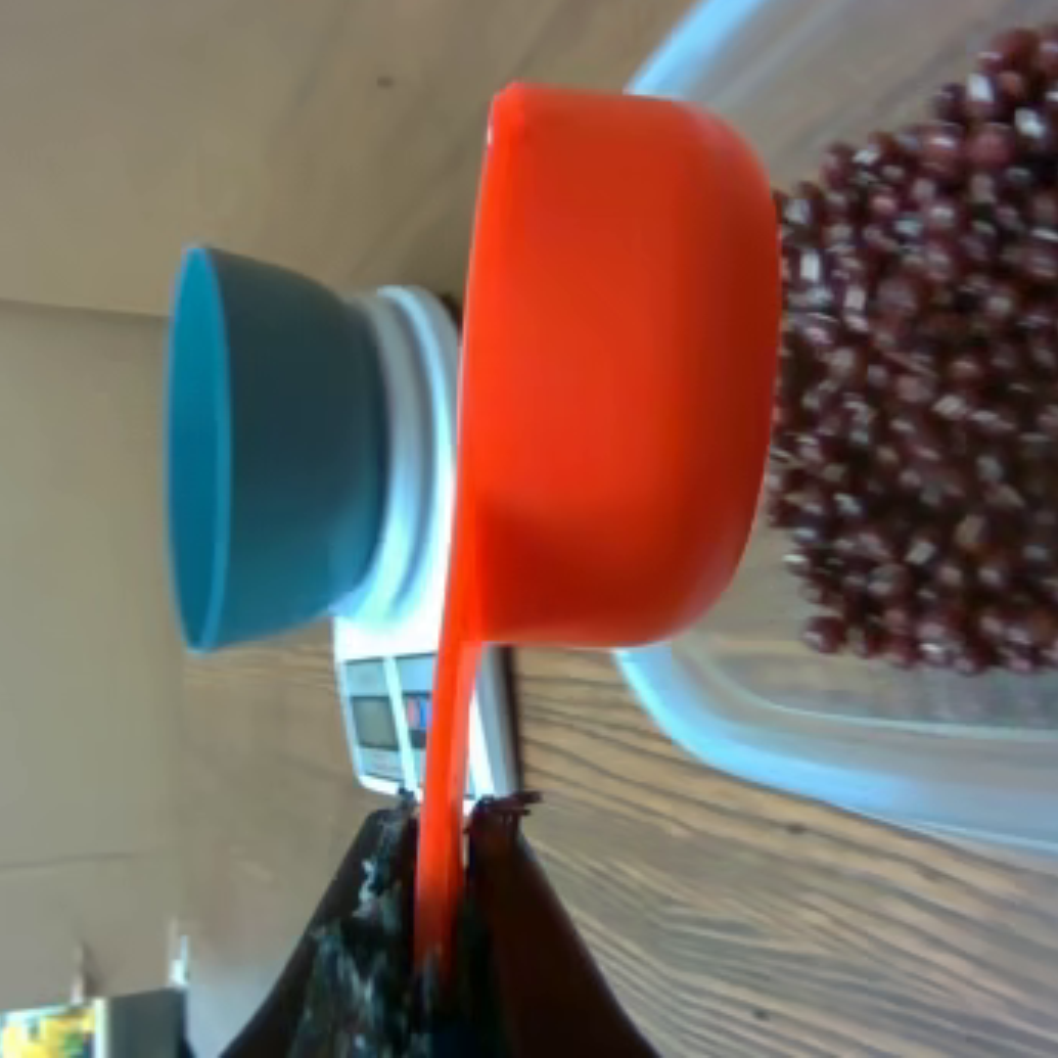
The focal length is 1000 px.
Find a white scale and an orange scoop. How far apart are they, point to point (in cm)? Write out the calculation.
White scale: at (391, 611), depth ≈ 41.0 cm
Orange scoop: at (621, 323), depth ≈ 9.3 cm
Difference across the image ≈ 7.7 cm
Depth difference = 41.0 - 9.3 = 31.7 cm
Distance = √(difference across the image² + depth difference²) = √(7.7² + 31.7²) = 32.6 cm
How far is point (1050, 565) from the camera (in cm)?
14.5
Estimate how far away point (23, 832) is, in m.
1.081
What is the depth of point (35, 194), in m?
0.813
